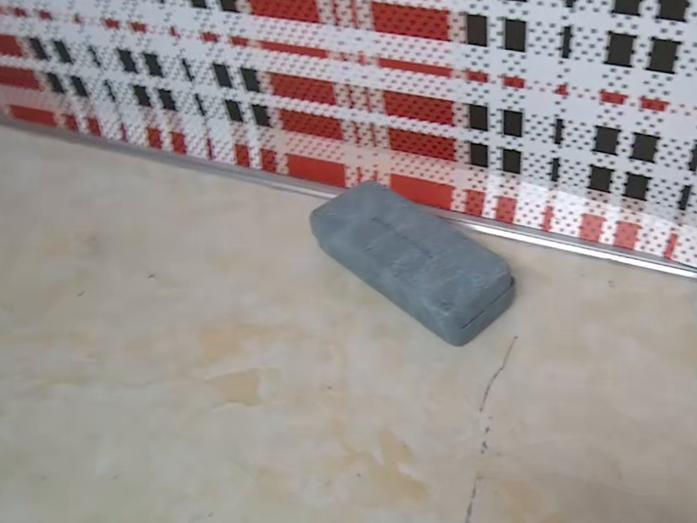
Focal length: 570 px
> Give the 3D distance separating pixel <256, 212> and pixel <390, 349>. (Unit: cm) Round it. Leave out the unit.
20
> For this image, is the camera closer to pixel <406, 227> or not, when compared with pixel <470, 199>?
Yes
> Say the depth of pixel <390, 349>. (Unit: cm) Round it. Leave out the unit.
39
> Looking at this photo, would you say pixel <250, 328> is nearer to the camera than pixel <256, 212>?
Yes
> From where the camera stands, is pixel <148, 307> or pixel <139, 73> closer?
pixel <148, 307>
